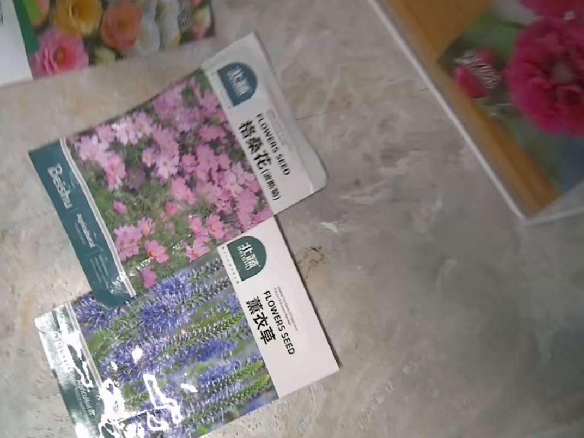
What distance separates the spot at pixel [524, 174] from the purple-flower bag at pixel [183, 352]? Give it in mm. No need to be exact.
248 millimeters
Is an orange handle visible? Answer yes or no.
no
Please tell me the depth of the spot at pixel [320, 41] as seen from the camera. Give it in mm. No need to be exact.
257 millimeters
Locate a pink-flower bag with one point.
[172, 176]
The spot at pixel [473, 58] and the spot at pixel [342, 384]: distance? Give it in mm. No need to be exact.
217 millimeters
